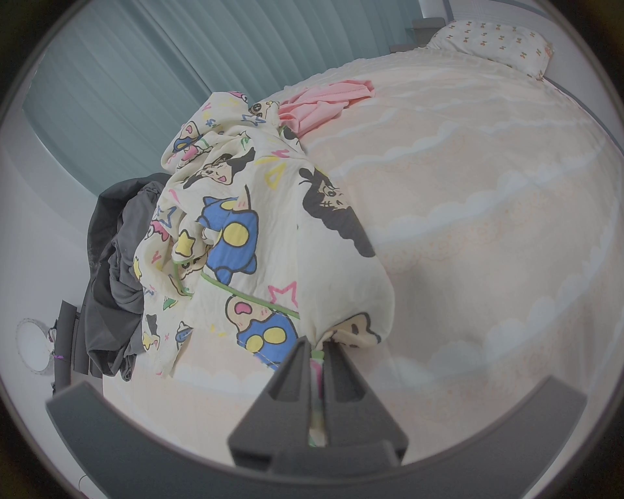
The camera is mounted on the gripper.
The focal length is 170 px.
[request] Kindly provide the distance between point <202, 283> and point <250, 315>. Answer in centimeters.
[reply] They're about 3.4 cm apart.
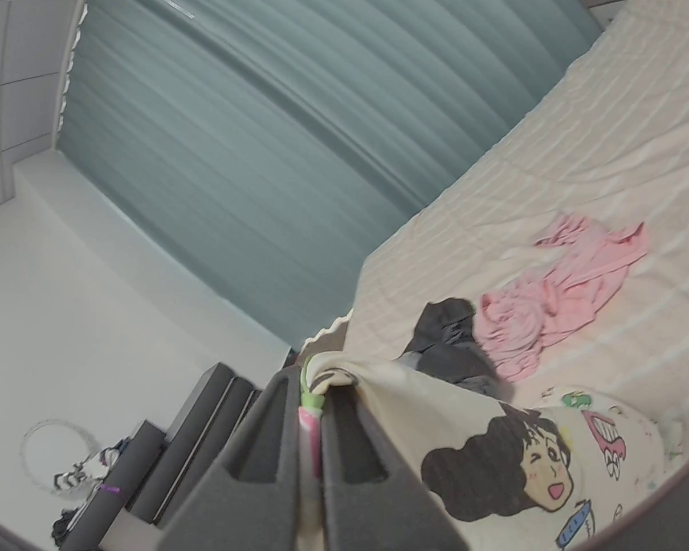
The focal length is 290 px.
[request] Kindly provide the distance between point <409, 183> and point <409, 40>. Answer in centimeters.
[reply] They're about 69.9 cm apart.
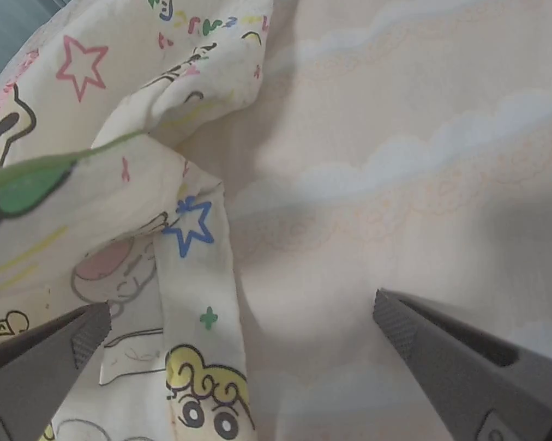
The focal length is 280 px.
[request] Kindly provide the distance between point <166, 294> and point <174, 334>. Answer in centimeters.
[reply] They're about 1.6 cm apart.
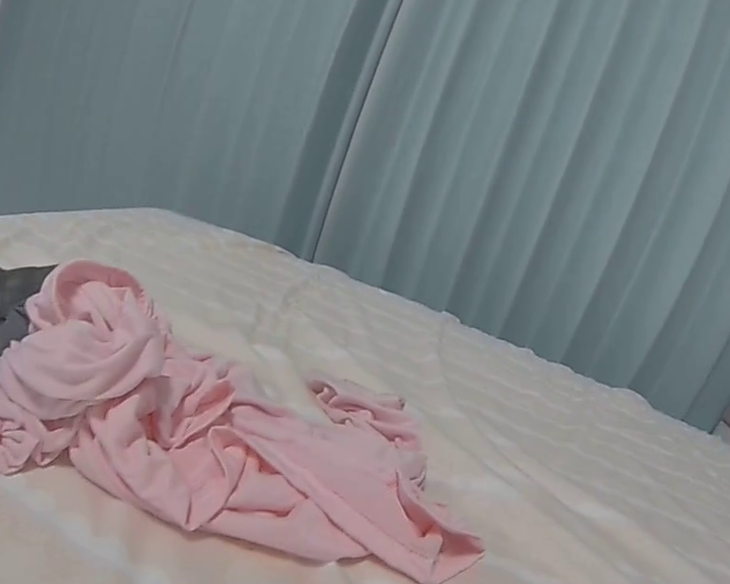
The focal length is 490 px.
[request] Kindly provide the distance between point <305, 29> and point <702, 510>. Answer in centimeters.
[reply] They're about 146.8 cm apart.
